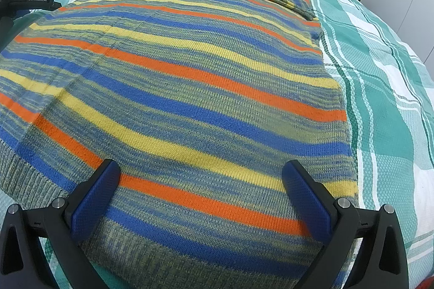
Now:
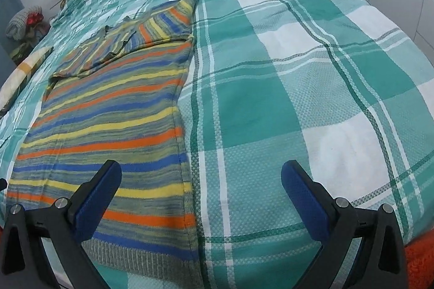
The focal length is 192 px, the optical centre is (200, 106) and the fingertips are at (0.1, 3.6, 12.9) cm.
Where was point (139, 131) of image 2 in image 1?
[290, 89]
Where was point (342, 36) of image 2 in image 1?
[424, 103]
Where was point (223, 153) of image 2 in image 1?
[375, 159]
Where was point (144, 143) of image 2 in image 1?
[297, 109]
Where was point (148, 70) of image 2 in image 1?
[277, 21]
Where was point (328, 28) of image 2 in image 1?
[415, 90]
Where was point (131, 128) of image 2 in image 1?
[275, 78]
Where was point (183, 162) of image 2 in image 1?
[350, 155]
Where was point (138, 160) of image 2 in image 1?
[286, 133]
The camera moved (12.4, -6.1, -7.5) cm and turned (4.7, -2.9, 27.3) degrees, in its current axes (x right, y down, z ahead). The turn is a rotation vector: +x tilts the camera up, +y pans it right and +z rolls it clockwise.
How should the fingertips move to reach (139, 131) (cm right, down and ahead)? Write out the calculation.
Same point in image 1: (290, 89)
Lens distortion: small
Without the rotation = (290, 89) rotated by (-4.7, 2.9, -27.3) degrees = (286, 62)
Disparity in x = 286 − 139 = 147 px
Pixels from centre = 286 − 200 = 86 px
Depth = (focal length × move right − pixels from centre × move ahead) / disparity = (192 × 12.4 − 86 × (-7.5)) / 147 = (2380.8 − (-645)) / 147 = 3025.8 / 147 = 20.6 cm
Right of the camera ≈ -6.7 cm
Down from the camera ≈ 2.9 cm
Offset = (right, down, depth) − fingertips = (-6.7, 2.9, 20.6) − (0.1, 3.6, 12.9) = (-6.8, -0.7, 7.7) cm
Between the fingers? no
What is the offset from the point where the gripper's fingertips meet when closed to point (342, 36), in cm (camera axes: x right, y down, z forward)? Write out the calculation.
Same point in image 1: (424, 103)
Lens distortion: too large to triangulate
Estimated depth ≈ 19.7 cm
Right of the camera ≈ 19.5 cm
Down from the camera ≈ -9.5 cm
Offset = (right, down, depth) − fingertips = (19.5, -9.5, 19.7) − (0.1, 3.6, 12.9) = (19.4, -13.1, 6.8) cm
Between the fingers? no
